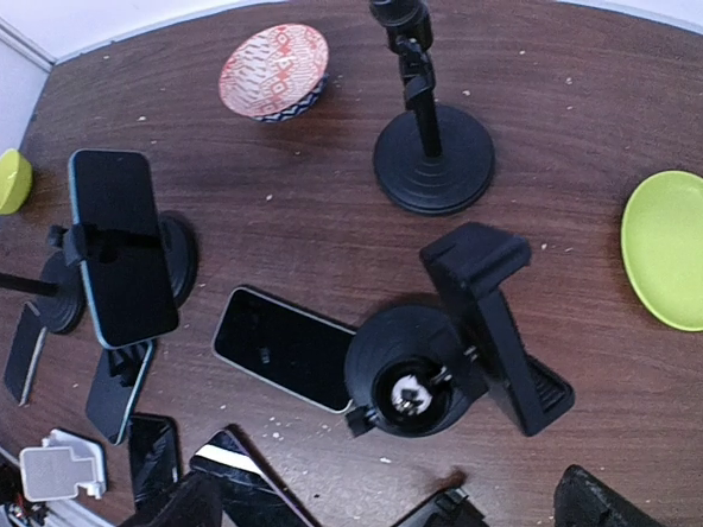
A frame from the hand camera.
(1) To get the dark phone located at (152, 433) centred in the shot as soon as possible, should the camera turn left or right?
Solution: left
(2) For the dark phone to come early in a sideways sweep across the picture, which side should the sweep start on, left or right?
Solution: left
